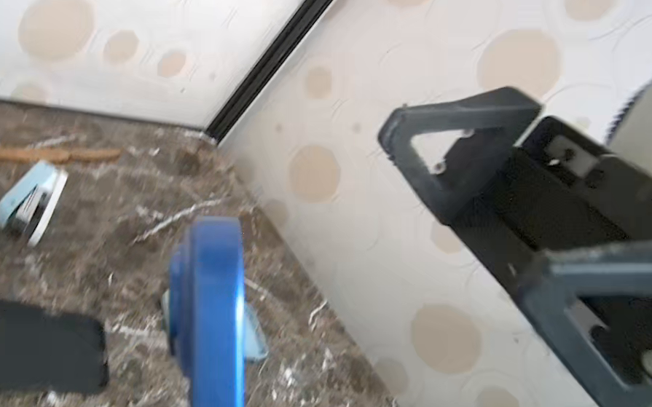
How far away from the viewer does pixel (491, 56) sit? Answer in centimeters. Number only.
80.4
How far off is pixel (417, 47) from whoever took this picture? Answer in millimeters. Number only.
848
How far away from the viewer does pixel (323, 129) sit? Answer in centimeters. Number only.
92.5
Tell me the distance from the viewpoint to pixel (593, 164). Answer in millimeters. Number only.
237
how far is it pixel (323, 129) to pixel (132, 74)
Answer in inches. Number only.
14.1
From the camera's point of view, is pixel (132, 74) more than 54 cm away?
yes
